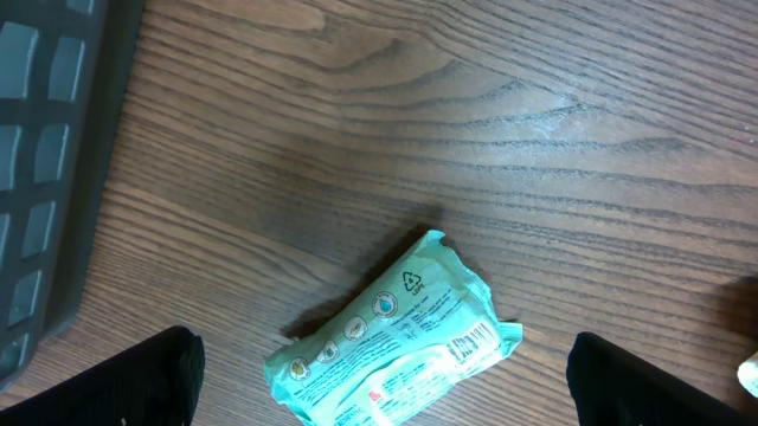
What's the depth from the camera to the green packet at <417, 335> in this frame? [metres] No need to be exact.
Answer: 0.19 m
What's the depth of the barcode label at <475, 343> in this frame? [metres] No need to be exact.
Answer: 0.20 m
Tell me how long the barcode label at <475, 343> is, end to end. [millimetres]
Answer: 24 mm
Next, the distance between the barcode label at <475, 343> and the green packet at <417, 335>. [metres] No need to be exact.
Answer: 0.03 m
